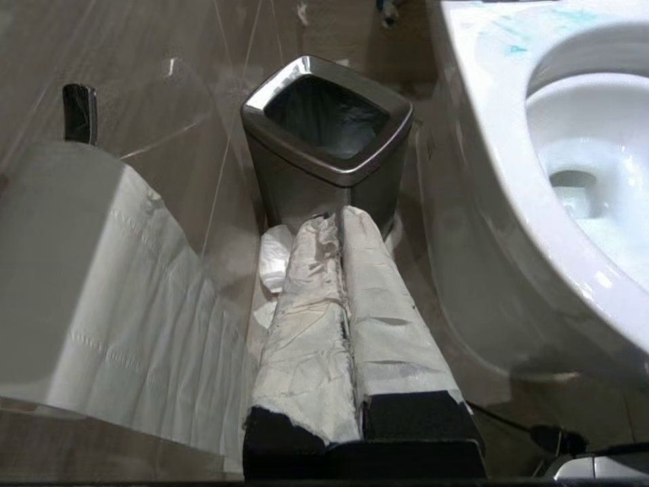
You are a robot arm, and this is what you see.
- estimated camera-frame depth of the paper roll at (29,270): 15.9 centimeters
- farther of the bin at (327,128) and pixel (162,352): The bin at (327,128)
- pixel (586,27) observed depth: 51.0 centimeters
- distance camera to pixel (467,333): 78.8 centimeters
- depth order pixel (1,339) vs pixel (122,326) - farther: Pixel (122,326)
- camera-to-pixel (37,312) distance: 15.4 centimeters
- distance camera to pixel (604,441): 73.1 centimeters
